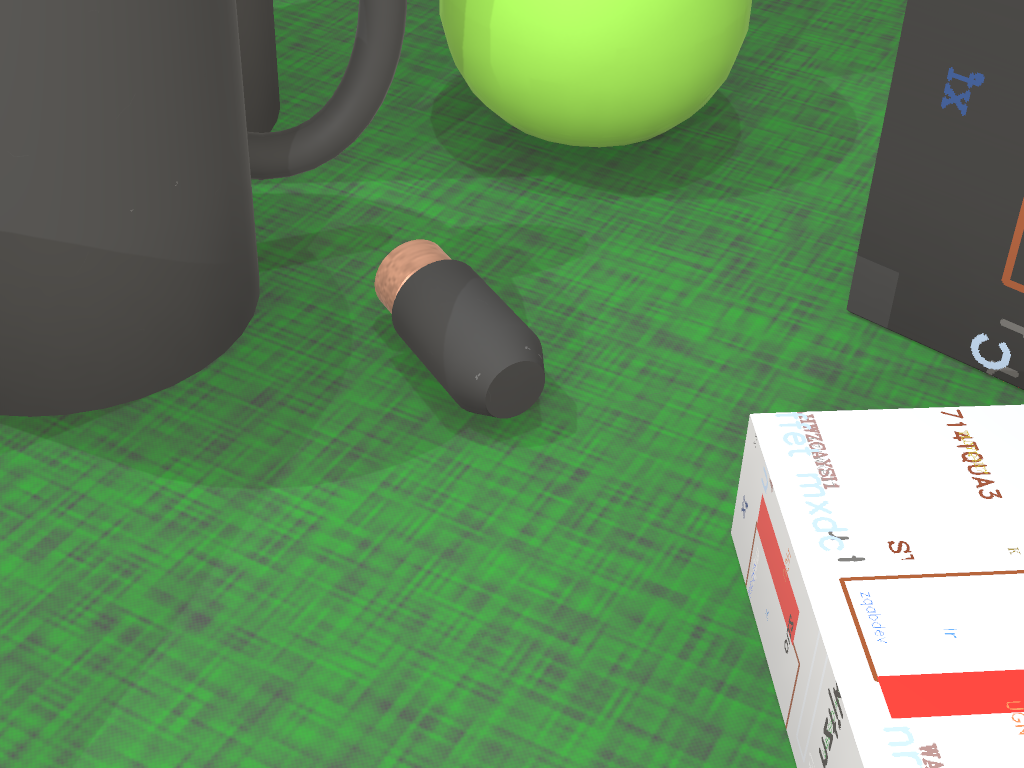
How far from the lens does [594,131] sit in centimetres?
37.1

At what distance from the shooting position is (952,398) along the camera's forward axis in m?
0.32

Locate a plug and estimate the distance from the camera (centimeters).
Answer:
[461,330], 30.1 centimeters

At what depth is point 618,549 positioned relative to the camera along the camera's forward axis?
28.2 cm

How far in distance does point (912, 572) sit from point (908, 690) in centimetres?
2.4

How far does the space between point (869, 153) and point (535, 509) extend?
6.30 inches

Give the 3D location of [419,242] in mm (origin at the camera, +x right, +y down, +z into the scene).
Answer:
(-19, -29, 325)

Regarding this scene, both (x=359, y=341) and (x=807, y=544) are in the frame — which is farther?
(x=359, y=341)

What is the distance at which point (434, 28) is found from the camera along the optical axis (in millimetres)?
446

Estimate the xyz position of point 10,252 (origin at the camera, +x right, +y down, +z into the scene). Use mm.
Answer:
(-90, -24, 283)

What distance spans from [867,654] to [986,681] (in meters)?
0.02

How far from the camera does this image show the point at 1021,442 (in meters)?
0.26

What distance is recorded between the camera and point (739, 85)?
1.392ft

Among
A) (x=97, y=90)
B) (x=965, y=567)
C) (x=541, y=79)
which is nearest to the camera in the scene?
(x=965, y=567)

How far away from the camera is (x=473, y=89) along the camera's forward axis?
38.4 cm

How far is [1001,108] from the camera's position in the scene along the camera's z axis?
295 mm

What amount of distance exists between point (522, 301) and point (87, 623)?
12.2cm

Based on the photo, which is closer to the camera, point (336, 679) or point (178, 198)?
point (336, 679)
